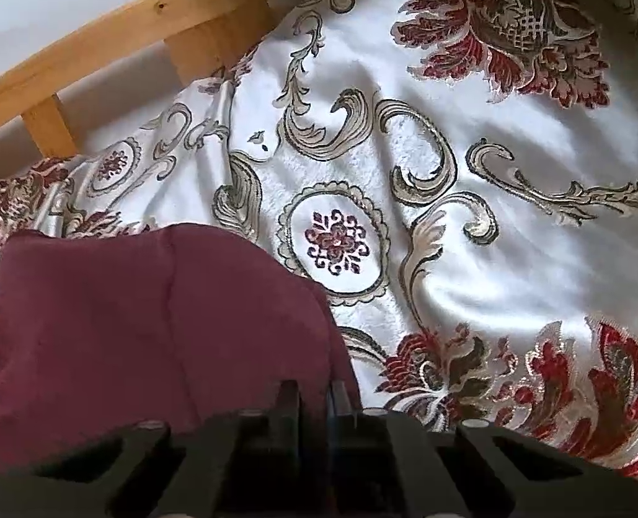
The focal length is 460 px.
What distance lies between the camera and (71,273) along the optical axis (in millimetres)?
190

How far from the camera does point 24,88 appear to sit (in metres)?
0.42

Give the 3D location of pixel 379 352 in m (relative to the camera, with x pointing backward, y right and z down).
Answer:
(-0.214, 0.029, 0.044)

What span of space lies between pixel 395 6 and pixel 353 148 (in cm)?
12.1

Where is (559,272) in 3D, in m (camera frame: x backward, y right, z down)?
(-0.173, 0.100, 0.005)

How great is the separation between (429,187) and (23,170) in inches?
19.70

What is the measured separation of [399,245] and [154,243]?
124 mm

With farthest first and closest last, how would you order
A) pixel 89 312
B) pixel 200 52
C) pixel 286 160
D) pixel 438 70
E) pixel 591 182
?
pixel 200 52, pixel 286 160, pixel 438 70, pixel 591 182, pixel 89 312

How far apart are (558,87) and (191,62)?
37.8 cm

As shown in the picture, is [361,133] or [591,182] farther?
[361,133]

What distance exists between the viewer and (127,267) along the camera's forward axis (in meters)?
0.19

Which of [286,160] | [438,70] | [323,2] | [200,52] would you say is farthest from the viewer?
[200,52]

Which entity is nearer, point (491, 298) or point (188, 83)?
point (491, 298)

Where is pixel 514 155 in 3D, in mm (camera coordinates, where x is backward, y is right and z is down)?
(-228, 106, -57)

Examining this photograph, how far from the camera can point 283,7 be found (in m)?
0.45

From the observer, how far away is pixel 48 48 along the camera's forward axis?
1.346 ft

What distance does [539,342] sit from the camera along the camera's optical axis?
152 mm

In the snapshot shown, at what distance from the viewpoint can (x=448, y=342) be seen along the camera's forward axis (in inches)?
7.32

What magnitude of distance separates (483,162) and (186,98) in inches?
12.80

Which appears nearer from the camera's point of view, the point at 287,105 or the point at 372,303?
the point at 372,303

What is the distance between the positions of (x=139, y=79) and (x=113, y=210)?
208 millimetres

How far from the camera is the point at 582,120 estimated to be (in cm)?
22.8

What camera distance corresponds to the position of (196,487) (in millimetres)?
65
